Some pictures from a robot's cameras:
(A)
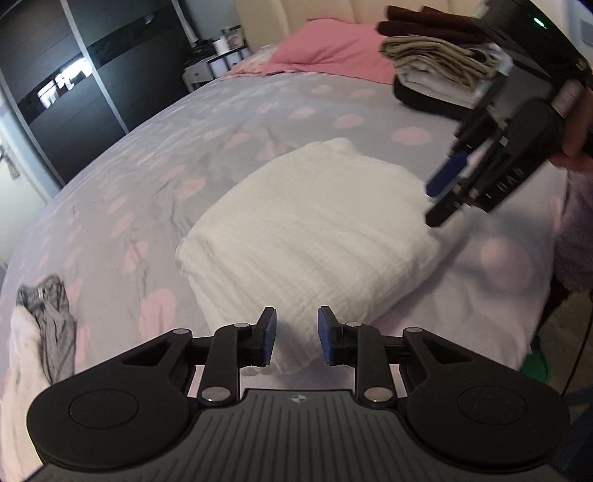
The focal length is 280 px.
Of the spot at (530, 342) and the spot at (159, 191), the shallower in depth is the spot at (530, 342).
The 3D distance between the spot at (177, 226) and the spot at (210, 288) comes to 10.5 inches.
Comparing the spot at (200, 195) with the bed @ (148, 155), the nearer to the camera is the spot at (200, 195).
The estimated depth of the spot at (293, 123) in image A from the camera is 22.7 inches.
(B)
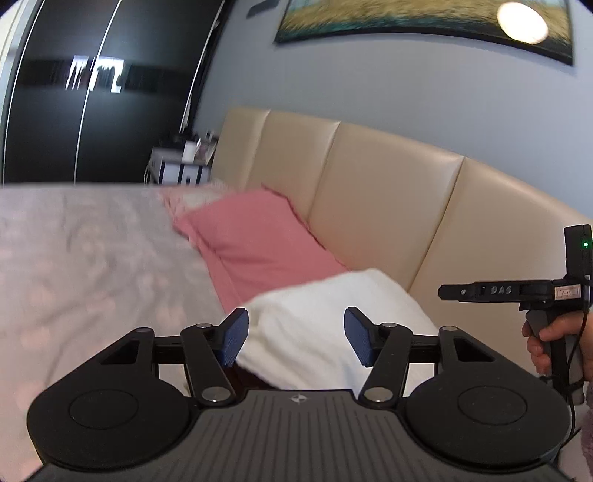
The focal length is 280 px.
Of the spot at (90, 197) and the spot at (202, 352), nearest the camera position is the spot at (202, 352).
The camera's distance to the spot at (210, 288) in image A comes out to 7.9 inches.
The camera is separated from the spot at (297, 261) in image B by 28.1 inches.
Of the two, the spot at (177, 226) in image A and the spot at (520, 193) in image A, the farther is the spot at (177, 226) in image A.
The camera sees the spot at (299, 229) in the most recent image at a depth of 34.1 inches.
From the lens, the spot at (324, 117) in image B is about 41.8 inches away.
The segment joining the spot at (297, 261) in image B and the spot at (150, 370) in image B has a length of 25.5 inches.
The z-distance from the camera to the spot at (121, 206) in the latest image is 38.5 inches.
